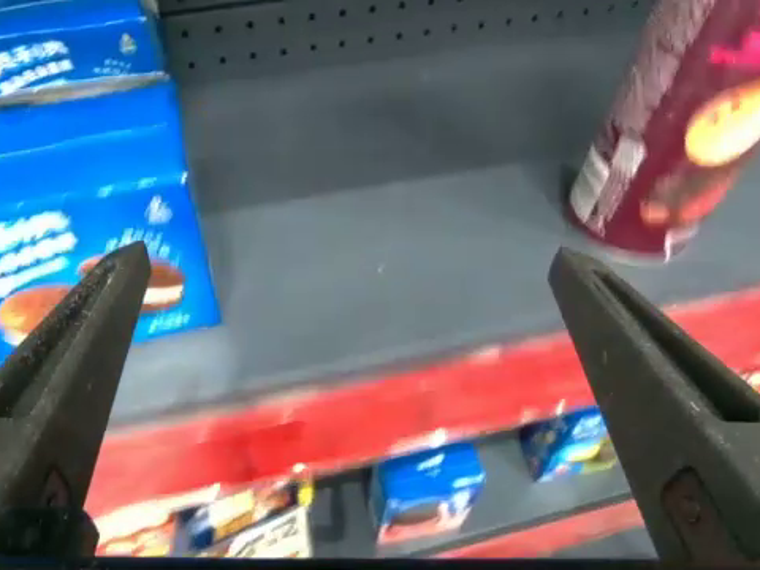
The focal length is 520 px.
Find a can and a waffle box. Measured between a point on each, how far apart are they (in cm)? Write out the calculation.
Can: pixel (714, 81), depth: about 20.2 cm
Waffle box: pixel (35, 181), depth: about 18.8 cm
Offset in the image plane: about 26.3 cm
Depth offset = 20.2 - 18.8 = 1.4 cm
Distance = sqrt(offset in the image plane^2 + depth offset^2) = sqrt(26.3^2 + 1.4^2) = 26.3 cm
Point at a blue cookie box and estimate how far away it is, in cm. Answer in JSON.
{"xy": [18, 45], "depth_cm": 28.5}
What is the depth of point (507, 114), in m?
0.37
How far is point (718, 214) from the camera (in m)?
0.30
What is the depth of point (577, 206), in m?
0.28
